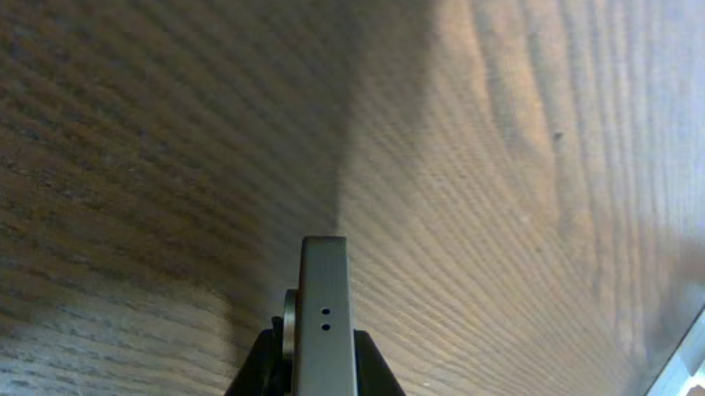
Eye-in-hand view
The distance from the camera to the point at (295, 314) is 7.8 cm.
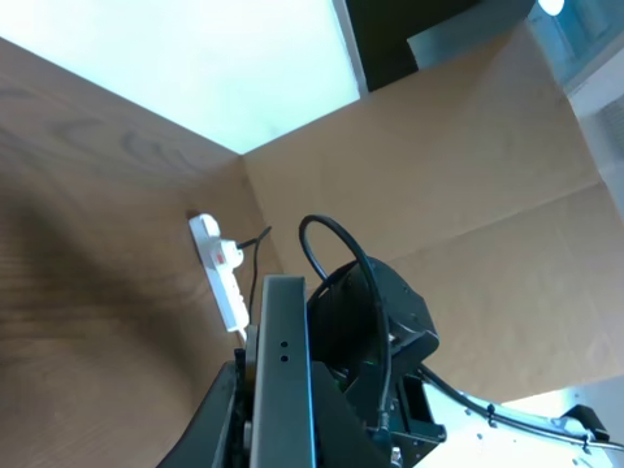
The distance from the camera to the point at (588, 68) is 220.8 cm.
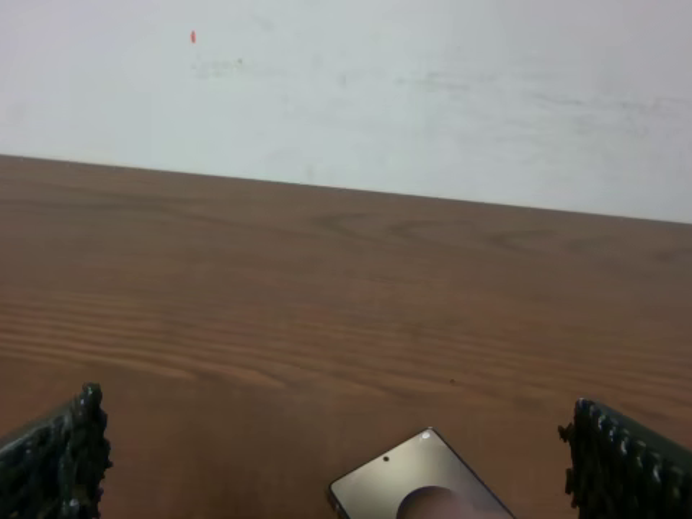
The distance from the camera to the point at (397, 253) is 48.8 cm.
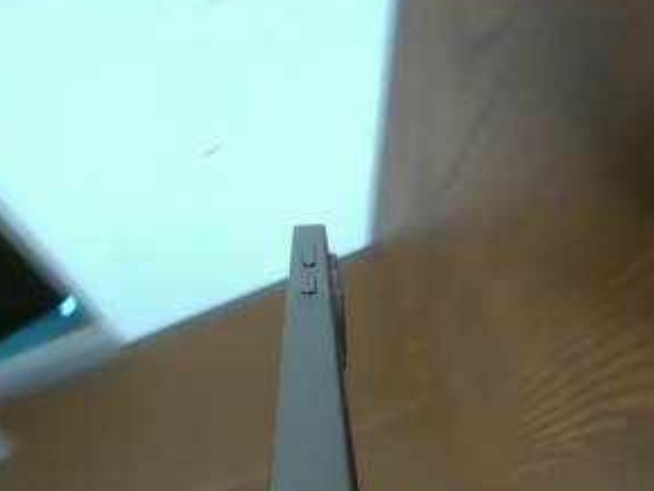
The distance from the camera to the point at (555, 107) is 41.1 cm.
